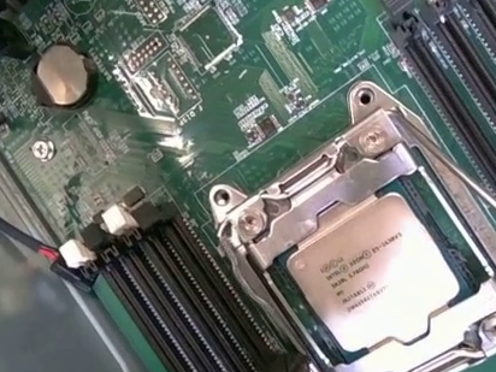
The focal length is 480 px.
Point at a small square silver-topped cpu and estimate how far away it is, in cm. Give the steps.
Location: (372, 273)
Edges: (336, 218), (415, 337)
Apparent span = sqrt((415 - 336)**2 + (337 - 218)**2) = 143 px
True span ~ 4.6 cm
Distance = focal length * true span / apparent span = 480 * 4.6 / 143 = 15.4 cm
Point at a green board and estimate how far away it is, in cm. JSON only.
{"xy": [228, 76], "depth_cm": 15.7}
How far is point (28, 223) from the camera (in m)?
0.176
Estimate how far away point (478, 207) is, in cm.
14.5
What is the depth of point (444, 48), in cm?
13.8
